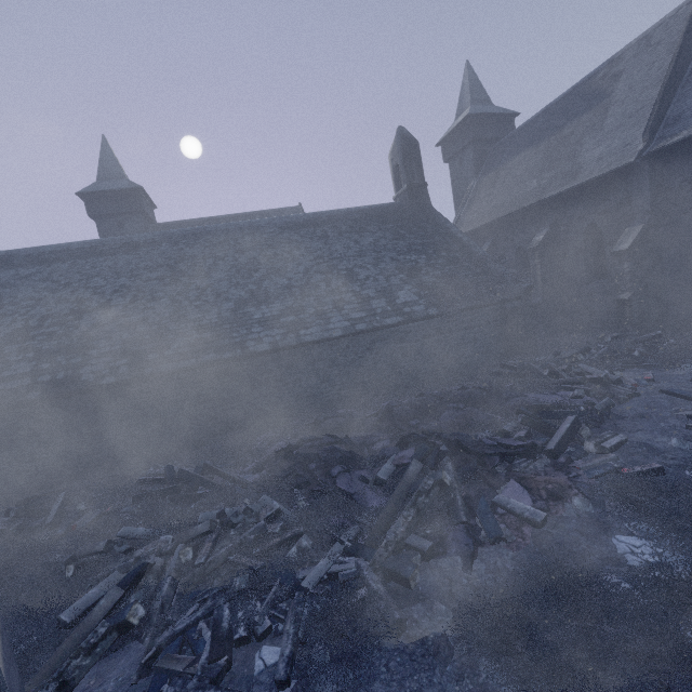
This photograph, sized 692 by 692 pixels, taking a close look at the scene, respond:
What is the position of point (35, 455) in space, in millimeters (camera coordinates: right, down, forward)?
(-9497, 3353, 10570)

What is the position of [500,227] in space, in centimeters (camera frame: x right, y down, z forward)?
(929, -714, 2086)

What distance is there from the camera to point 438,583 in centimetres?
454

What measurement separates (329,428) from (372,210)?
550 inches

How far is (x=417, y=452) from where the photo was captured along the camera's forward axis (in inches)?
272

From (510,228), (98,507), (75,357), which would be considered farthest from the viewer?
(510,228)

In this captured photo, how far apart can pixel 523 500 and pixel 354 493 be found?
9.42ft

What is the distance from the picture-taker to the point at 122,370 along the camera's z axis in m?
11.2

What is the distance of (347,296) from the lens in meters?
14.1

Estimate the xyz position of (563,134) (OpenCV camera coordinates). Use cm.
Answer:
(1140, -1106, 1811)

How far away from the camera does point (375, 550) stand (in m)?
5.09

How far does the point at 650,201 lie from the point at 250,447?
669 inches

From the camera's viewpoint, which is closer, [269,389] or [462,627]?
[462,627]

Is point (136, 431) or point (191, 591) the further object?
point (136, 431)

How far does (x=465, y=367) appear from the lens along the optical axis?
14.4m

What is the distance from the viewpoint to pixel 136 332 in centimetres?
1231

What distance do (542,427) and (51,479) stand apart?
1395 cm

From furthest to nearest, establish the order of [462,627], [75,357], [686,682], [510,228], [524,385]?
[510,228]
[75,357]
[524,385]
[462,627]
[686,682]

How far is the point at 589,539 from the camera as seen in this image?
476 centimetres

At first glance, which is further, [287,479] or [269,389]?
[269,389]

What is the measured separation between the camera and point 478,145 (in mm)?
25484

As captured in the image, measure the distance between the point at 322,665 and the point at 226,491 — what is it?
13.9 ft

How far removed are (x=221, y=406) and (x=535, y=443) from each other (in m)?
9.51
